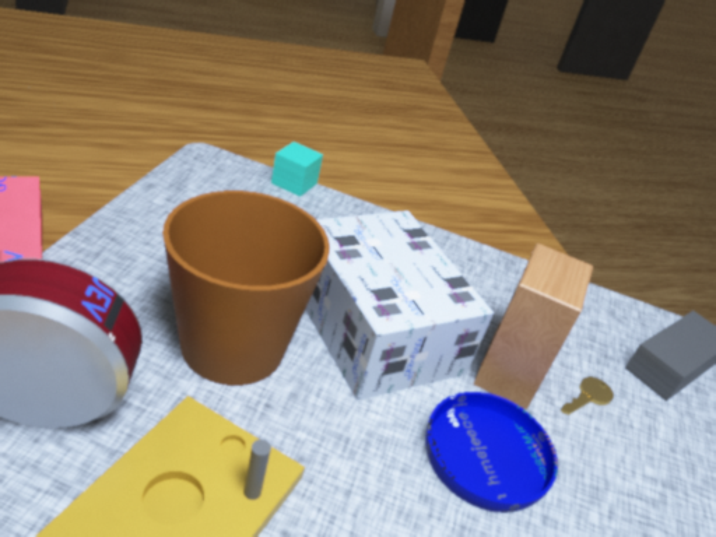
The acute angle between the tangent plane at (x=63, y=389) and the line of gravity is 0 deg.
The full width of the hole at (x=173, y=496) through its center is 3 centimetres.
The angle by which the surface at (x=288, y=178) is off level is 90 deg.
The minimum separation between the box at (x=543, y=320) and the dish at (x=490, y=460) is 1 centimetre.
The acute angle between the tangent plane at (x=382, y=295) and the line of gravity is 90 deg.
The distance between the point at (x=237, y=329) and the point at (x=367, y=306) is 7 centimetres.
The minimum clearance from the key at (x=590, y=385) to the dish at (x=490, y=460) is 3 centimetres.
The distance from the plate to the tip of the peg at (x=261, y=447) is 3 centimetres.
